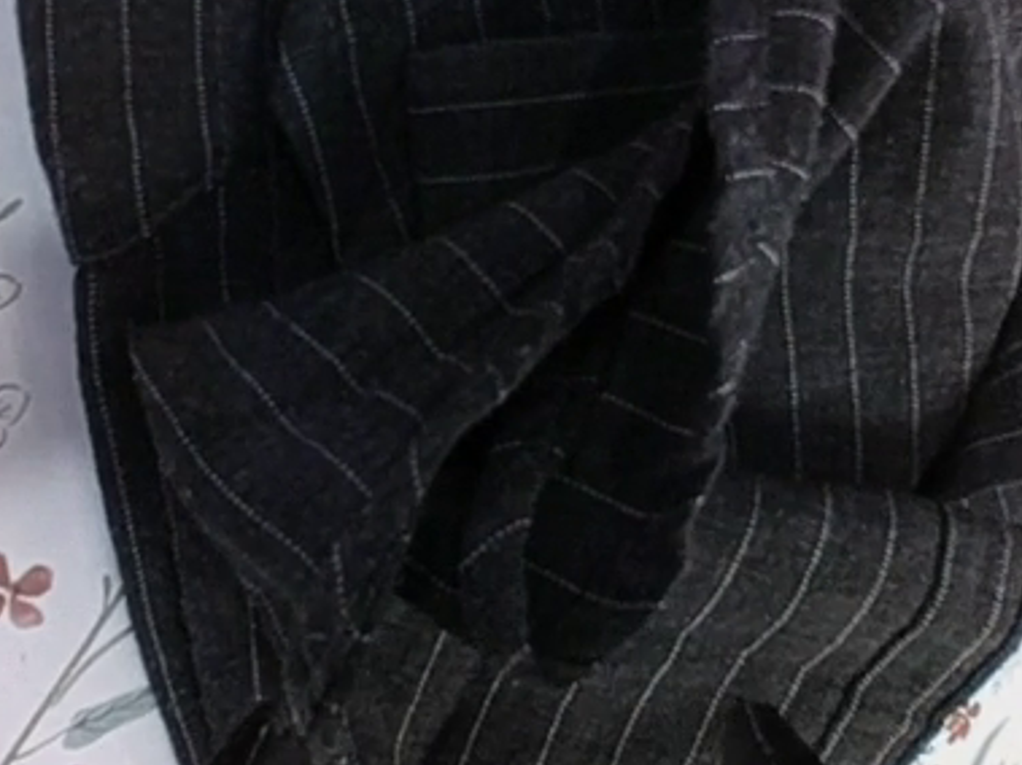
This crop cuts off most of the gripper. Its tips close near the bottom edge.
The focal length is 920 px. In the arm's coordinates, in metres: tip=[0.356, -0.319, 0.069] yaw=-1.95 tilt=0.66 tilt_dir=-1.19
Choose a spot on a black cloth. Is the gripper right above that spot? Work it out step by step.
Black cloth: pixel (608, 200)
Spot straight below the gripper: (324, 575)
Gap right in the picture: about 0.026 m
Gap up in the picture: about 0.063 m
Picture right, in the arm's axes = (cos(yaw), sin(yaw)) = (cos(-1.95), sin(-1.95)) = (-0.370, -0.929)
Picture up, in the arm's axes = (-sin(yaw), cos(yaw)) = (0.929, -0.370)
Move = gap right * picture right + gap up * picture up = 0.026 * (-0.370, -0.929) + 0.063 * (0.929, -0.370) = (0.049, -0.047) m
Target = tip + move = (0.356, -0.319) + (0.049, -0.047) = (0.405, -0.366) m
Length of the move = sqrt(0.049^2 + (-0.047)^2) = 0.068 m
Lined up (within 0.02 m)? 0.068 >= 0.02, so no
